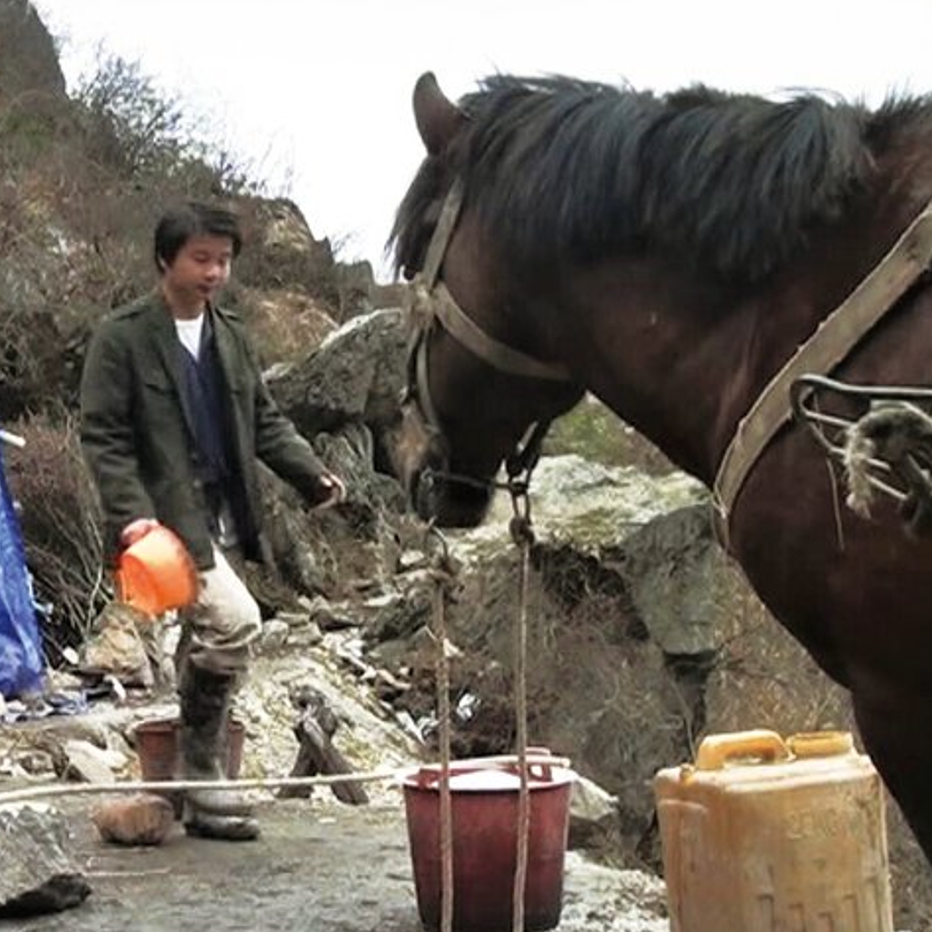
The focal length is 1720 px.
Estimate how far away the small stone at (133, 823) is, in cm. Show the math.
Endpoints: (94, 826), (175, 815)
Real size ~ 27.2 cm
Size in pixels = sqrt((175 - 94)**2 + (826 - 815)**2) = 82 px
Distance = focal length * real size / size in pixels = 1720 * 27.2 / 82 = 570.5 cm
